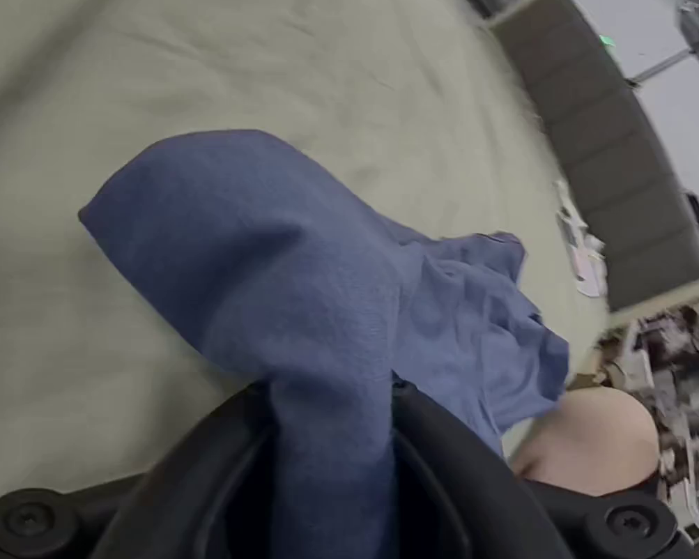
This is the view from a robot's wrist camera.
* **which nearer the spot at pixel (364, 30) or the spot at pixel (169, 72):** spot at pixel (169, 72)
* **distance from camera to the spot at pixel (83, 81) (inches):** 5
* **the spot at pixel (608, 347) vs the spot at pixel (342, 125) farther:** spot at pixel (608, 347)
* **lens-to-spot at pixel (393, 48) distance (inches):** 17
